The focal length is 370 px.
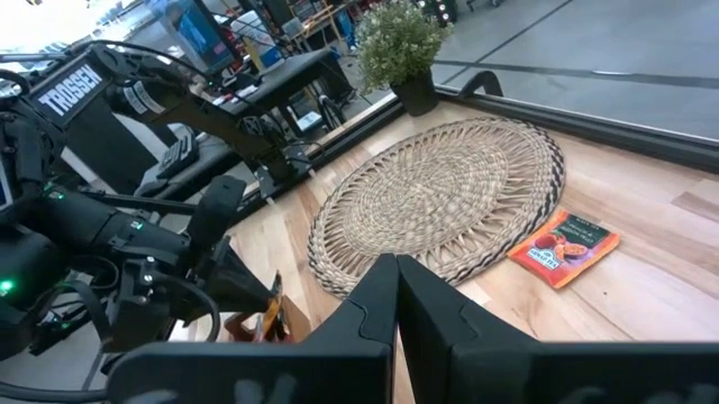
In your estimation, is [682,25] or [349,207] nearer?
[349,207]

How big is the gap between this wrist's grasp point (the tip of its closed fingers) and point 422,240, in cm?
34.4

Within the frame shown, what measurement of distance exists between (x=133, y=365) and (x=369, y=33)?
70.5cm

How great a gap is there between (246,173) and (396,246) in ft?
2.304

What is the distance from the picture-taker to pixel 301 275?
0.520 metres

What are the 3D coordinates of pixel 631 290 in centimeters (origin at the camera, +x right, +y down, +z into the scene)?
(21.5, 6.8, 28.7)

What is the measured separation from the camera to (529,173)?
44.5 centimetres

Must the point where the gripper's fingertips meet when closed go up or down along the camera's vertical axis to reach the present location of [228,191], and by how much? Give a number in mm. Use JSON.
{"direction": "up", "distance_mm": 30}

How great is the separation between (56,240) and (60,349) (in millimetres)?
3374

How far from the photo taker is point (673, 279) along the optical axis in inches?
10.94

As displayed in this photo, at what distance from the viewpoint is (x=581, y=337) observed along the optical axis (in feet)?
0.916

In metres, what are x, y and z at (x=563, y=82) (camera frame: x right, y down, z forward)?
(1.423, -0.857, 2.538)

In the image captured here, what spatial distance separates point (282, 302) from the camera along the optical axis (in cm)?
38.7

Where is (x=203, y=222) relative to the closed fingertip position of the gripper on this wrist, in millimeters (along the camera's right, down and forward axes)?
(-131, -5, 173)

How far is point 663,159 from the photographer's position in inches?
14.47

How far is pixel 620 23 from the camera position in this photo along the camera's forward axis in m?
2.790

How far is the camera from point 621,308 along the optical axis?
280 millimetres

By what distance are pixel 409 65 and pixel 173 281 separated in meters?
0.537

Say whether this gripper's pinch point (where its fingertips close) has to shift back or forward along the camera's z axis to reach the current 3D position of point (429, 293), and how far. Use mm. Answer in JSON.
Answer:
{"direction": "back", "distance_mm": 31}

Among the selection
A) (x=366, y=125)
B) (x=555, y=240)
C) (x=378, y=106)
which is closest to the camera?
(x=555, y=240)

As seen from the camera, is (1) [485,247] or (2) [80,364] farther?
(2) [80,364]

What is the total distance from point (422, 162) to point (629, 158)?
0.276 metres

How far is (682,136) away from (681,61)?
8.001 ft

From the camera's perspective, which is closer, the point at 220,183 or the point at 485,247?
the point at 220,183

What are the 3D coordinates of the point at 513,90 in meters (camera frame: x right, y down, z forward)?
(1.181, -0.879, 2.793)

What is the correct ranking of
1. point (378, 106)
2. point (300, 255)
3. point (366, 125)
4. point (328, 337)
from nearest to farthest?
1. point (328, 337)
2. point (300, 255)
3. point (366, 125)
4. point (378, 106)

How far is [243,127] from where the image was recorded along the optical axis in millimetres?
678
